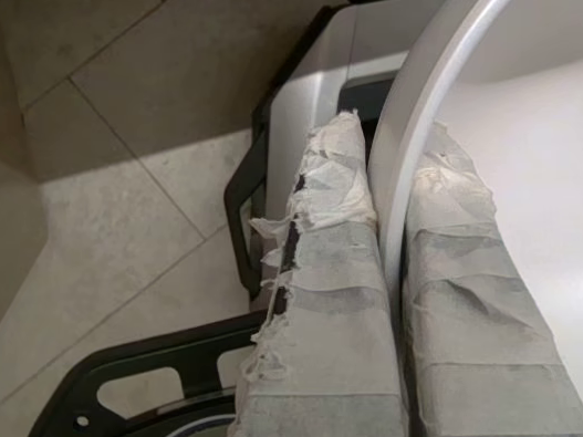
what is distance of the spot at pixel <196, 266> to the camera
In millimeters, please.
1181 millimetres

How far would I have to move to get from the tiled floor at <134, 56> to the spot at pixel <170, 310> in a straight line? In millimeters, please.
411 millimetres

camera to the tiled floor at <134, 56> distance pls
In millimeters, please.
1084 millimetres

I'd like the distance from the camera to the spot at pixel <183, 298>. In millimeters, please.
1190 millimetres

how far is the spot at pixel <237, 18> from the spot at pixel <260, 3> in real life
In millimeters, please.
42 millimetres

